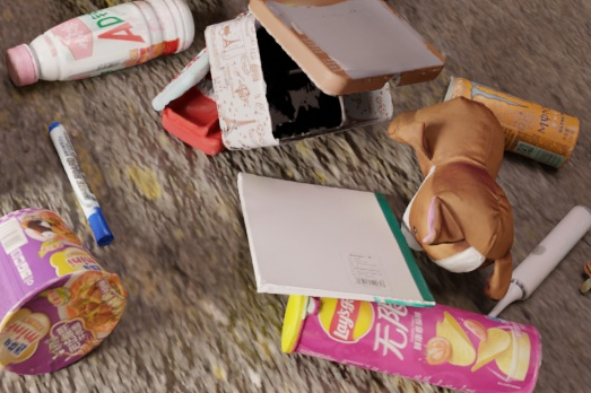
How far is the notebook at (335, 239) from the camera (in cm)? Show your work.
Edge pixels: (238, 174), (434, 304)
Physical span across the line of sight ≈ 21.2 cm
Apparent span = √((434 - 238)² + (304 - 174)²) = 235 px
Focal length ≈ 1040 px
Depth = focal length · physical span / apparent span = 1040 · 21.2 / 235 = 93.8 cm
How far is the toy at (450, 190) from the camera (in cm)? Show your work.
Edge pixels: (456, 98), (494, 299)
Physical span across the line of sight ≈ 19.6 cm
Apparent span = √((494 - 456)² + (299 - 98)²) = 205 px
Depth = focal length · physical span / apparent span = 1040 · 19.6 / 205 = 99.4 cm
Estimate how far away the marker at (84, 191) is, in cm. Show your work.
Edge pixels: (53, 122), (107, 245)
Physical span across the line of sight ≈ 12.7 cm
Apparent span = √((107 - 53)² + (245 - 122)²) = 134 px
Depth = focal length · physical span / apparent span = 1040 · 12.7 / 134 = 98.6 cm
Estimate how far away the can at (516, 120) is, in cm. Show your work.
Edge pixels: (444, 99), (575, 145)
Physical span across the line of sight ≈ 15.1 cm
Apparent span = √((575 - 444)² + (145 - 99)²) = 139 px
Depth = focal length · physical span / apparent span = 1040 · 15.1 / 139 = 113.0 cm
